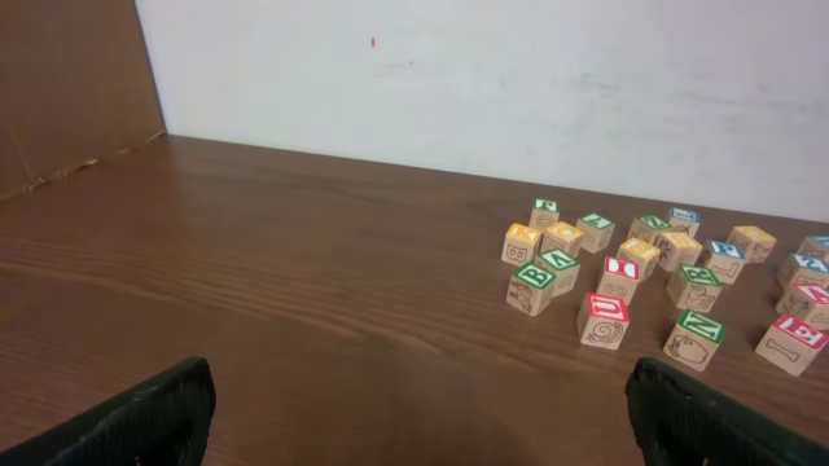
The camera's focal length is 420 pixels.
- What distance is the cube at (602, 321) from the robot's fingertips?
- 0.271 m
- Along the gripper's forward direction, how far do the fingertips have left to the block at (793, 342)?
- 0.178 m
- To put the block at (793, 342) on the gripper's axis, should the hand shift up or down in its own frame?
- down
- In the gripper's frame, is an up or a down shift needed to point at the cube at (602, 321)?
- down
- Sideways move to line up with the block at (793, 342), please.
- 0.286 m right
